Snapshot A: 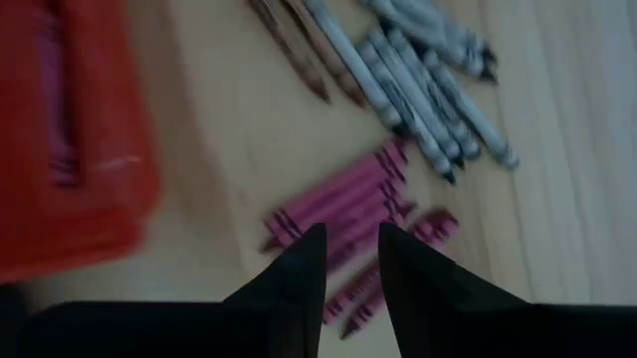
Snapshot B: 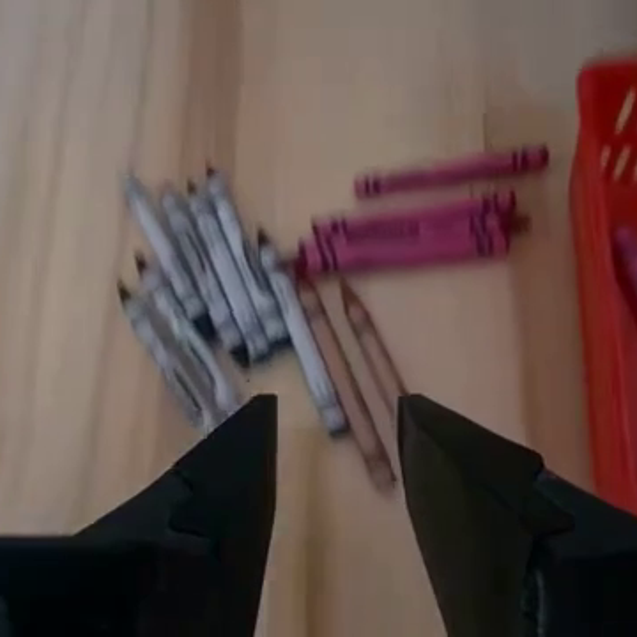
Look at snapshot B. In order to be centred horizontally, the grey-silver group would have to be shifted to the right.
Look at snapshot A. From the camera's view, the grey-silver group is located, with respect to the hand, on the right.
